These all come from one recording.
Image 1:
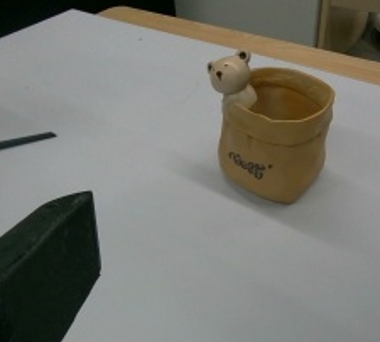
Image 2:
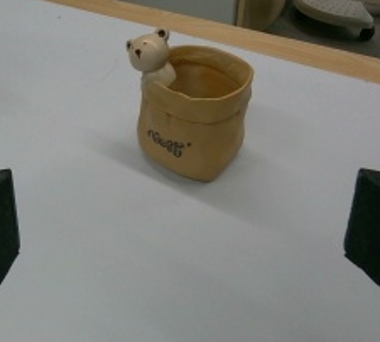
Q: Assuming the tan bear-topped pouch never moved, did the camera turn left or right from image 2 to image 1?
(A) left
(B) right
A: A
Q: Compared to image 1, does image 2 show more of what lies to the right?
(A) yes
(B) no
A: A
